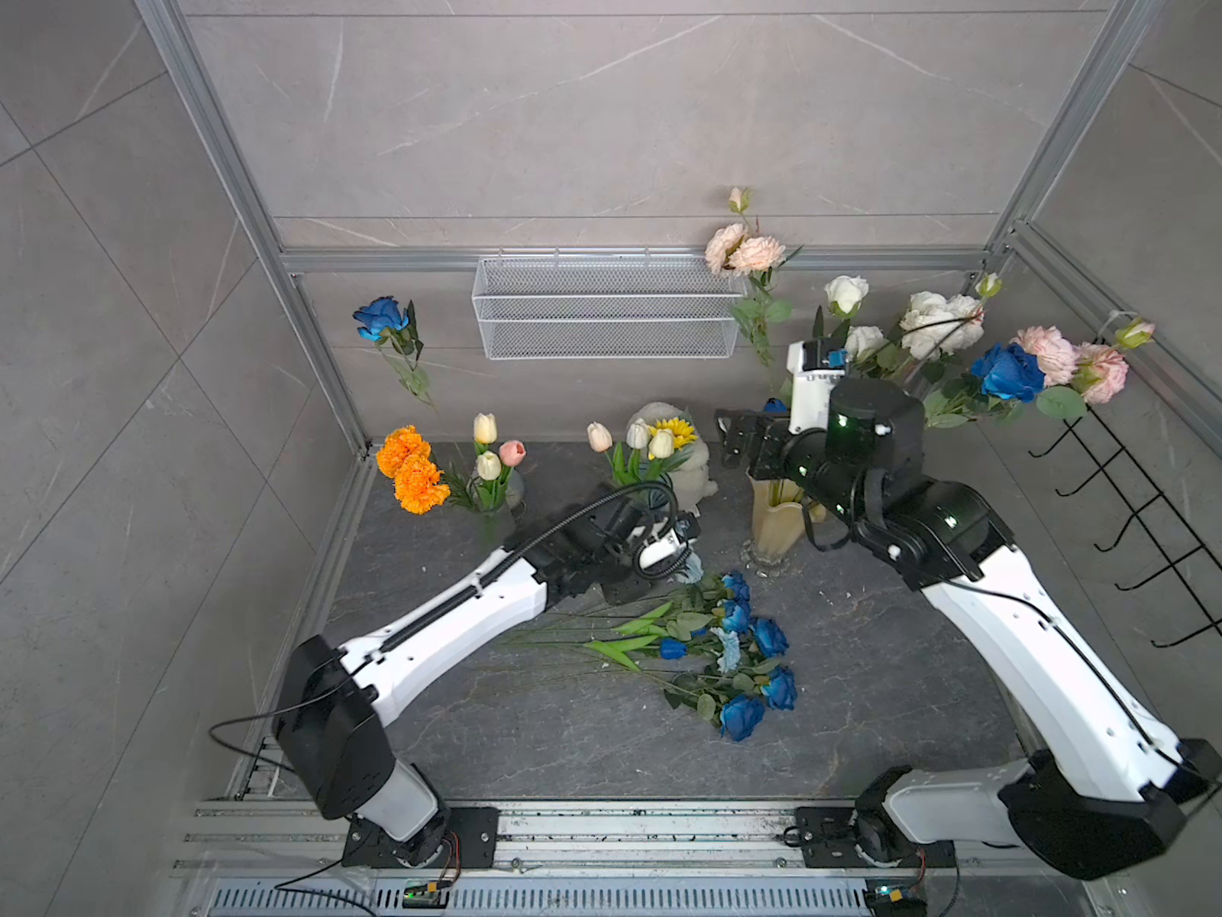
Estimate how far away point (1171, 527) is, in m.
0.678
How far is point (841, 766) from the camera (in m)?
0.814
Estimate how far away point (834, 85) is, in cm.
75.9
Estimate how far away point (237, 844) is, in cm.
76.2
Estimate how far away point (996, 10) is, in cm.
70.0
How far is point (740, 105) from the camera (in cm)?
77.0
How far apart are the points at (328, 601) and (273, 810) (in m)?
0.333
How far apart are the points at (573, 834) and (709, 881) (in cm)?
18.7
